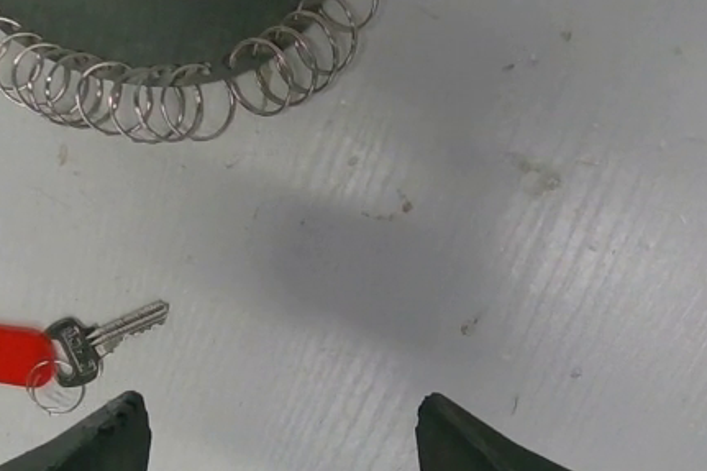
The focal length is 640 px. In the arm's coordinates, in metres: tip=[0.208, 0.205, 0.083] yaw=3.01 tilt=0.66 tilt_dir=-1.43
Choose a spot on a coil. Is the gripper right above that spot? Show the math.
Coil: at (173, 104)
Spot straight below the gripper: (325, 335)
Gap right in the picture: about -0.050 m
Gap up in the picture: about 0.073 m
Picture right, in the arm's axes = (cos(yaw), sin(yaw)) = (cos(3.01), sin(3.01)) = (-0.991, 0.131)
Picture up, in the arm's axes = (-sin(yaw), cos(yaw)) = (-0.131, -0.991)
Move = gap right * picture right + gap up * picture up = -0.050 * (-0.991, 0.131) + 0.073 * (-0.131, -0.991) = (0.040, -0.079) m
Target = tip + move = (0.208, 0.205) + (0.040, -0.079) = (0.248, 0.126) m
Distance to move = sqrt(0.040^2 + (-0.079)^2) = 0.089 m
Lined up (within 0.02 m)? 0.089 >= 0.02, so no
